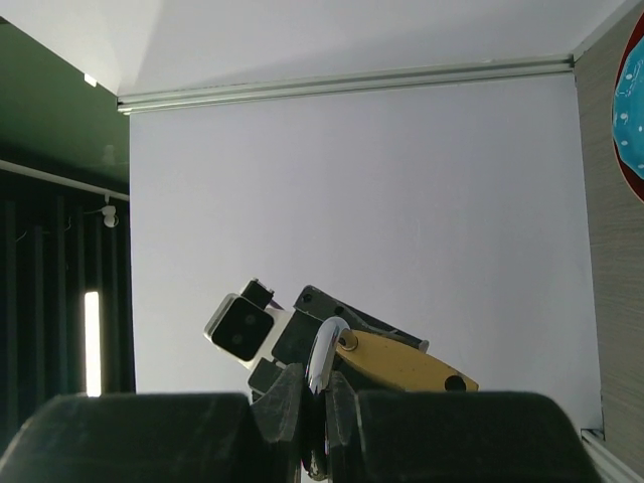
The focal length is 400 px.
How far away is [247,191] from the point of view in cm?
77.3

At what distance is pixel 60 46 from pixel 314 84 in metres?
0.417

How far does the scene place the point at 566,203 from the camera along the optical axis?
28.29 inches

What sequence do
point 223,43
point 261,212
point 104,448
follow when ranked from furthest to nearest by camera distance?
point 261,212, point 223,43, point 104,448

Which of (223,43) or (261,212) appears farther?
(261,212)

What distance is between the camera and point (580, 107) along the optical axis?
0.723m

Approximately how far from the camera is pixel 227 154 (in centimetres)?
77.7

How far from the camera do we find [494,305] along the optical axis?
0.723 m

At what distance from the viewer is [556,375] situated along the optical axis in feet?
2.331

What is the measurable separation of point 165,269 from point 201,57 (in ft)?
1.314

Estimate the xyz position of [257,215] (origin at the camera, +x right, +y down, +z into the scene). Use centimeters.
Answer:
(-13.0, -4.9, 77.1)

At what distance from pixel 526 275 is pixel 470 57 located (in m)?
0.406

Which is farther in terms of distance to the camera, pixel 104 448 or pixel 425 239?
pixel 425 239

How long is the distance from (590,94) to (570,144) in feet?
0.292

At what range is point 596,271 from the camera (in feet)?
2.281

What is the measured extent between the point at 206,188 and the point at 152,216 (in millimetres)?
126

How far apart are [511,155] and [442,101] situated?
0.165 m

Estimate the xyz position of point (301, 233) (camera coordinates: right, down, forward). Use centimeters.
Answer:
(-4.3, -1.4, 76.3)

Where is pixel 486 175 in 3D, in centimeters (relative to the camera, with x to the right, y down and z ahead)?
(30.5, -12.2, 73.4)

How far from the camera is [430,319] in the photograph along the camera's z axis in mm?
732

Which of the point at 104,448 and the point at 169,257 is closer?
the point at 104,448

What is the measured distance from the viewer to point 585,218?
717 millimetres

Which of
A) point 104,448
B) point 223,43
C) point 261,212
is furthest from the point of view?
point 261,212
